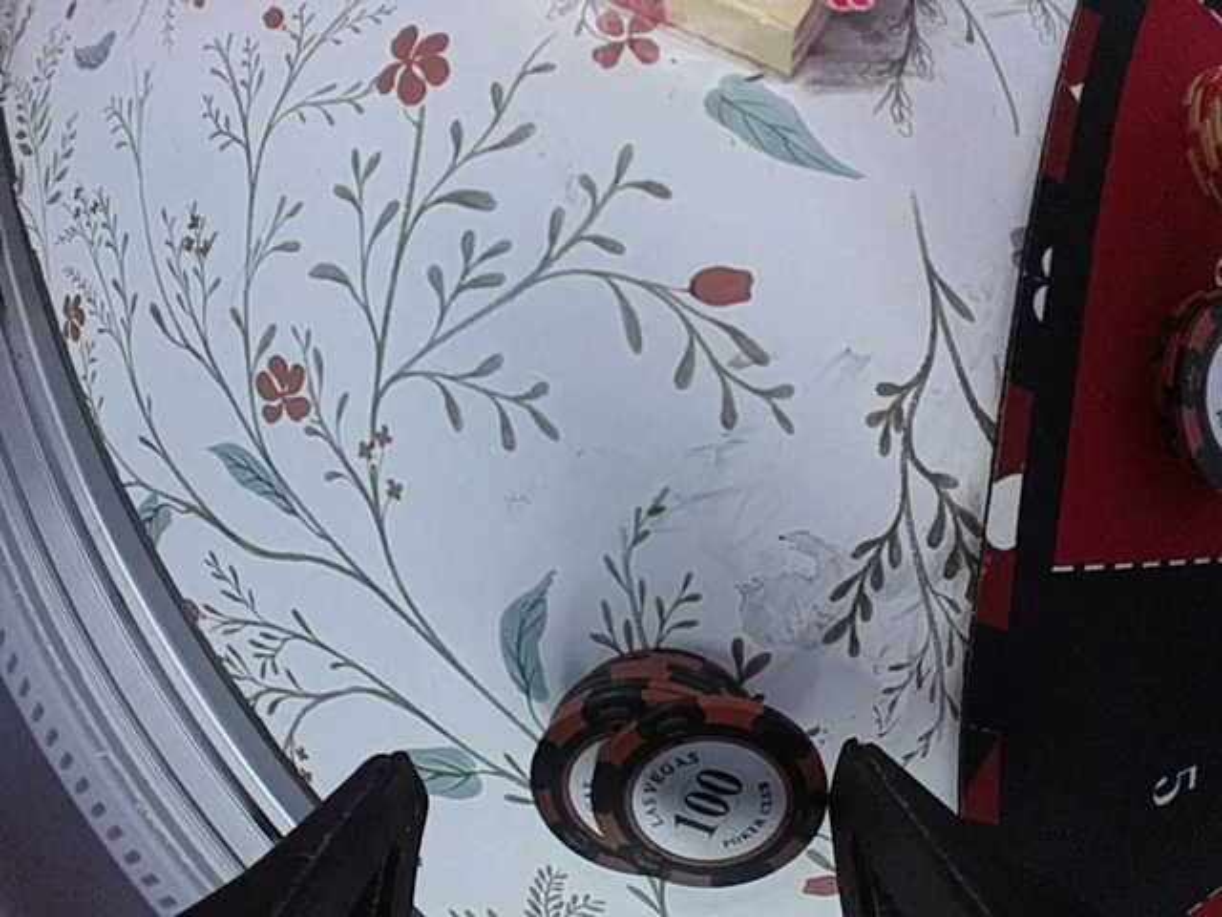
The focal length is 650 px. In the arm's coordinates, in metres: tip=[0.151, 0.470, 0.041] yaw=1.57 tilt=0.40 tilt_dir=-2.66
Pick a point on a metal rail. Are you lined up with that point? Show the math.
Metal rail: pixel (77, 631)
Going straight down, the gripper lands at: (627, 776)
Offset right in the picture ≈ -0.187 m
Offset up in the picture ≈ -0.007 m (measured in the arm's xy plane; from this camera angle, the point appears above the landing spot)
Picture right, in the arm's axes = (cos(yaw), sin(yaw)) = (cos(1.57), sin(1.57)) = (0.001, 1.000)
Picture up, in the arm's axes = (-sin(yaw), cos(yaw)) = (-1.000, 0.001)
Move = offset right * picture right + offset up * picture up = -0.187 * (0.001, 1.000) + (-0.007) * (-1.000, 0.001) = (0.007, -0.187) m
New position = tip + move = (0.151, 0.470) + (0.007, -0.187) = (0.158, 0.283) m
Length of the move = sqrt(0.007^2 + (-0.187)^2) = 0.187 m
Lined up (within 0.02 m)? 0.187 >= 0.02, so no
